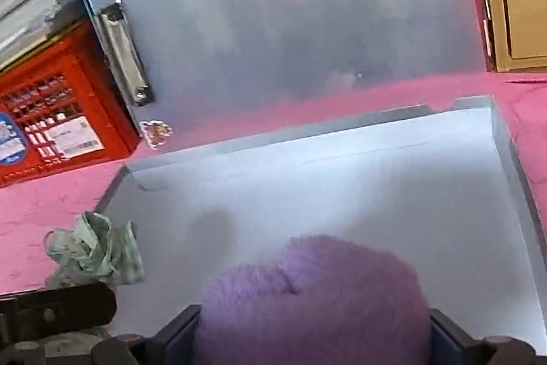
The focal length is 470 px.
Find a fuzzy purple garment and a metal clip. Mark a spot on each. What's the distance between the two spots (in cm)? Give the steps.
Fuzzy purple garment: pixel (326, 329), depth ≈ 11.2 cm
Metal clip: pixel (130, 74), depth ≈ 39.3 cm
Gap across the image ≈ 22.2 cm
Depth gap = 39.3 - 11.2 = 28.1 cm
Straight-line distance = √(gap across the image² + depth gap²) = √(22.2² + 28.1²) = 35.8 cm
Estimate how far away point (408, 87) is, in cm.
38.0
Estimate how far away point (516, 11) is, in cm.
34.8
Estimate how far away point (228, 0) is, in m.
0.364
